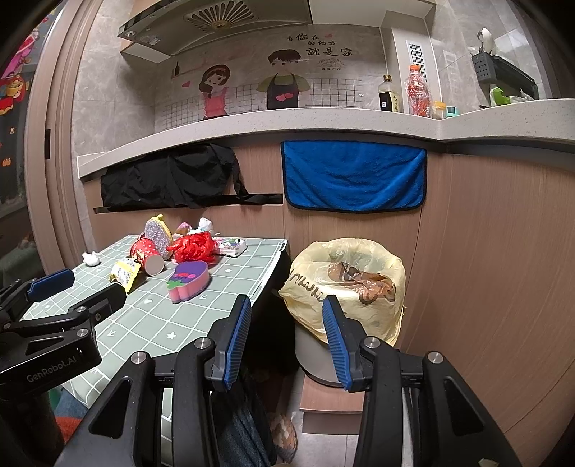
Is the point at x=316, y=217 nearer to the camera than the point at x=452, y=297, or the other way round?
The point at x=452, y=297

Need to know if the point at x=323, y=343 is further from the camera than the point at x=313, y=195. Write 1 for yes and 0 for no.
0

Which is closest to the camera between the point at x=157, y=129 and the point at x=210, y=228?
The point at x=210, y=228

Please estimate how far the point at x=316, y=217 lies from the point at x=313, y=195.
6.0 cm

What's the distance from my viewpoint to the point at x=371, y=263?
47.3 cm

In three-dimensional space, how far apart are the point at x=210, y=228 and the point at x=323, y=343?
40.1 cm

Between the point at x=452, y=297 and the point at x=157, y=129, how far is it?
162.4 cm

